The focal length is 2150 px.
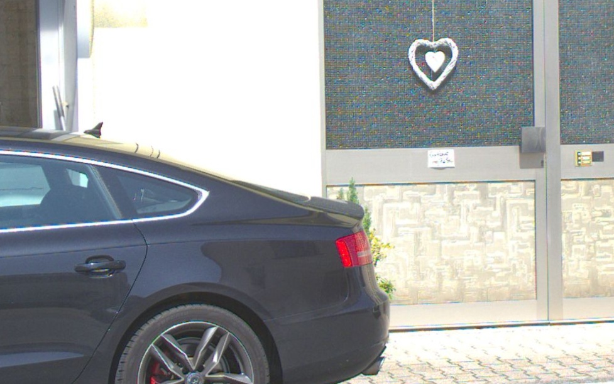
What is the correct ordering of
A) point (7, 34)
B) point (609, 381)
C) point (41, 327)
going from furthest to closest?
point (7, 34) > point (609, 381) > point (41, 327)

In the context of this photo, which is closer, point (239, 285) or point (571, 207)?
point (239, 285)

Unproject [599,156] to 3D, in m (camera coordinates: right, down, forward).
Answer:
(1.73, -0.21, 12.76)

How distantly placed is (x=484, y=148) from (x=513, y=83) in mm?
421

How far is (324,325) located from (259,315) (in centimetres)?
36

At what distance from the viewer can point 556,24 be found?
12659mm

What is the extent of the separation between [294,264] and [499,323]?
12.4 feet

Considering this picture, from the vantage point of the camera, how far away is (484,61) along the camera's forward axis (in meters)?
12.6

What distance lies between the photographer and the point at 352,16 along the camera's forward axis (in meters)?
12.3

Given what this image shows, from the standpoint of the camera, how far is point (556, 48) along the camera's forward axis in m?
12.7

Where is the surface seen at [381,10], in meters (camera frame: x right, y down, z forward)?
(0.43, -1.04, 12.41)

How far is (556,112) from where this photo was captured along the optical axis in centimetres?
1271

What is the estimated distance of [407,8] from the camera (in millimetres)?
12370

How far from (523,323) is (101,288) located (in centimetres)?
445

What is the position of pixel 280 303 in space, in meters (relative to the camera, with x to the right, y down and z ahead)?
(-0.11, 0.46, 8.99)

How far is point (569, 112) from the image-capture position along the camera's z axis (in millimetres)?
12683

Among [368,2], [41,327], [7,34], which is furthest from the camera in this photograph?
[7,34]

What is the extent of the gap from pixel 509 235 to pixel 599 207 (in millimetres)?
585

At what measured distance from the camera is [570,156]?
41.7ft

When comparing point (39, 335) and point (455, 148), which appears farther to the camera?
point (455, 148)

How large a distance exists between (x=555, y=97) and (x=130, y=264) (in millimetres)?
4552

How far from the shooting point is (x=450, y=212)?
1252cm
